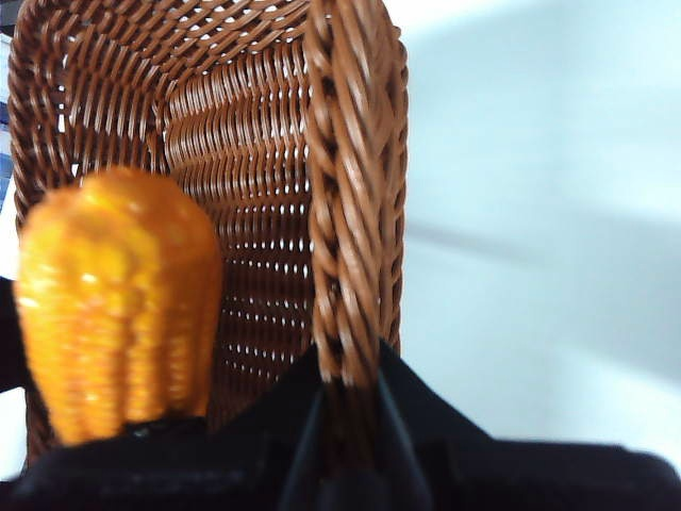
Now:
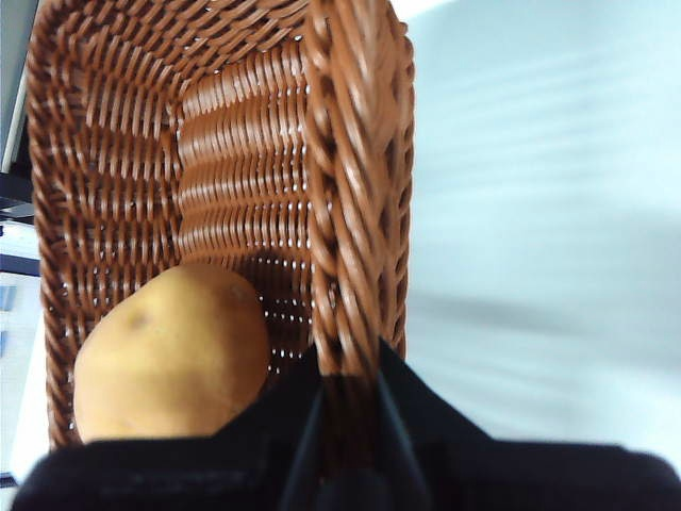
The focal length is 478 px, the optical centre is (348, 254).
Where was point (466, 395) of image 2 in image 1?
[603, 257]
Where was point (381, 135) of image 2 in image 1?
moved
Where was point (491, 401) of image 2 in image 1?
[637, 264]
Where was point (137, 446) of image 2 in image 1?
on the gripper
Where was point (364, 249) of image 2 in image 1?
moved
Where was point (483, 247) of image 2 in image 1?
[660, 93]
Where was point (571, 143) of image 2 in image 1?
out of view
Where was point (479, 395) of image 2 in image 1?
[622, 257]
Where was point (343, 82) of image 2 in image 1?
moved
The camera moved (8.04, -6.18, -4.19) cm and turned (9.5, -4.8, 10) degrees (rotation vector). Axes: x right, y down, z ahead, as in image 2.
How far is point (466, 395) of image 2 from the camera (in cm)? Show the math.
Same point in image 1: (603, 257)
Lens distortion: small
Without the rotation = (603, 257) rotated by (-9.5, 4.8, -10) degrees = (662, 288)
Shift in x = 662 - 466 = 196 px
Pixels from centre = 662 - 348 = 314 px
Depth = (focal length * move right - pixels from centre * move ahead) / shift = (478 * 8.04 - 314 * (-4.19)) / 196 = (3843.12 - (-1315.66)) / 196 = 5158.78 / 196 = 26.3 cm
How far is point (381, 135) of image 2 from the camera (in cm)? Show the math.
Same point in image 1: it moved, so can't triangulate
Depth ~ 10.9 cm
